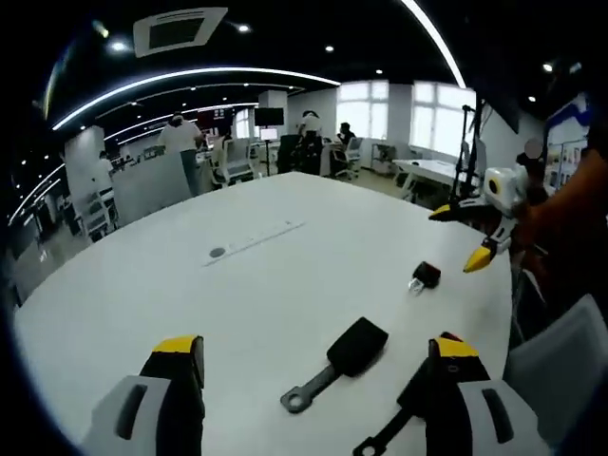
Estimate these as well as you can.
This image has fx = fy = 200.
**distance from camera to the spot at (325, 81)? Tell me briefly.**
Along the camera's viewing axis, the spot at (325, 81) is 419.8 cm out.

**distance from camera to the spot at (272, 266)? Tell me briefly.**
Along the camera's viewing axis, the spot at (272, 266) is 40.4 cm out.

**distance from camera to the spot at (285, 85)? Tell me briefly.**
Along the camera's viewing axis, the spot at (285, 85) is 453.3 cm out.

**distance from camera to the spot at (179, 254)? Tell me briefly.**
Along the camera's viewing axis, the spot at (179, 254) is 43.9 cm out.

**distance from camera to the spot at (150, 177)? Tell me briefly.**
Along the camera's viewing axis, the spot at (150, 177) is 78.9 cm out.

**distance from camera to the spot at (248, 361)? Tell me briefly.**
Along the camera's viewing axis, the spot at (248, 361) is 22.7 cm out.

